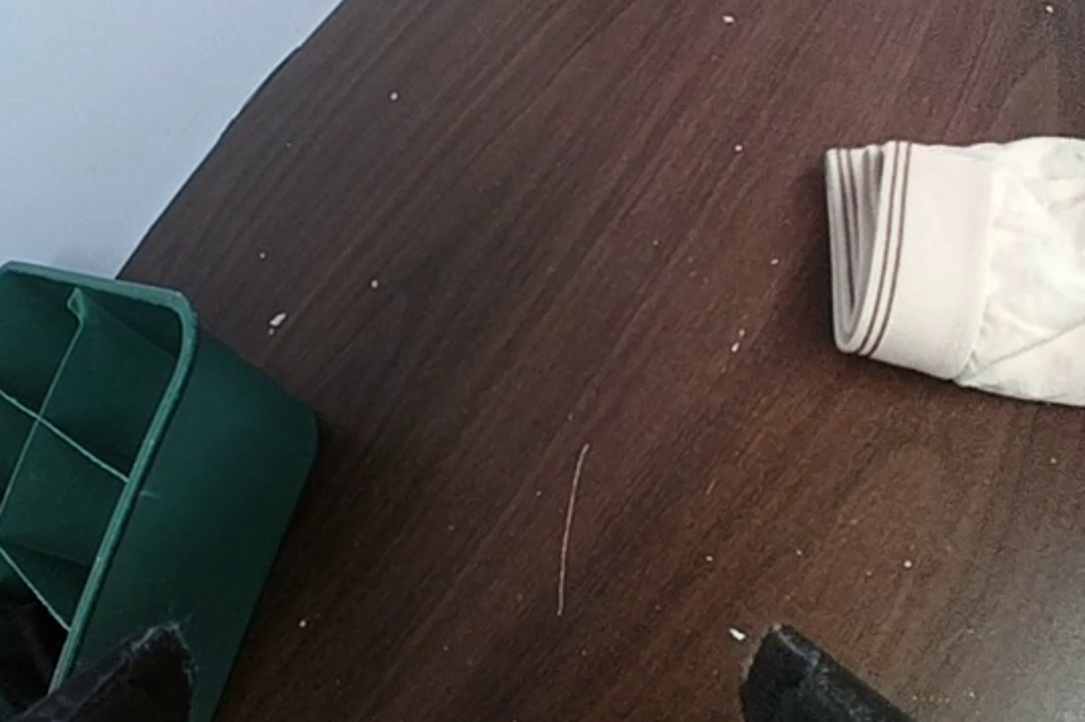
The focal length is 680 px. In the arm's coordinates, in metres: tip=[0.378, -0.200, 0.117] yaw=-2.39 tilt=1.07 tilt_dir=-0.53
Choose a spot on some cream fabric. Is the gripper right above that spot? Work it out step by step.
Cream fabric: at (956, 243)
Spot straight below the gripper: (635, 686)
Gap right in the picture ≈ 0.116 m
Gap up in the picture ≈ 0.096 m
Picture right, in the arm's axes = (cos(yaw), sin(yaw)) = (cos(-2.39), sin(-2.39)) = (-0.731, -0.683)
Picture up, in the arm's axes = (-sin(yaw), cos(yaw)) = (0.683, -0.731)
Move = gap right * picture right + gap up * picture up = 0.116 * (-0.731, -0.683) + 0.096 * (0.683, -0.731) = (-0.019, -0.149) m
Goal = tip + move = (0.378, -0.200) + (-0.019, -0.149) = (0.359, -0.349) m
Length of the move = sqrt((-0.019)^2 + (-0.149)^2) = 0.150 m
Lined up (within 0.02 m)? 0.150 >= 0.02, so no
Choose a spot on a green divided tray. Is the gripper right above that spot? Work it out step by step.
Green divided tray: at (101, 491)
Spot straight below the gripper: (635, 686)
Gap right in the picture ≈ -0.231 m
Gap up in the picture ≈ 0.080 m
Picture right, in the arm's axes = (cos(yaw), sin(yaw)) = (cos(-2.39), sin(-2.39)) = (-0.731, -0.683)
Picture up, in the arm's axes = (-sin(yaw), cos(yaw)) = (0.683, -0.731)
Move = gap right * picture right + gap up * picture up = -0.231 * (-0.731, -0.683) + 0.080 * (0.683, -0.731) = (0.224, 0.099) m
Goal = tip + move = (0.378, -0.200) + (0.224, 0.099) = (0.602, -0.101) m
Length of the move = sqrt(0.224^2 + 0.099^2) = 0.245 m
Lined up (within 0.02 m)? 0.245 >= 0.02, so no
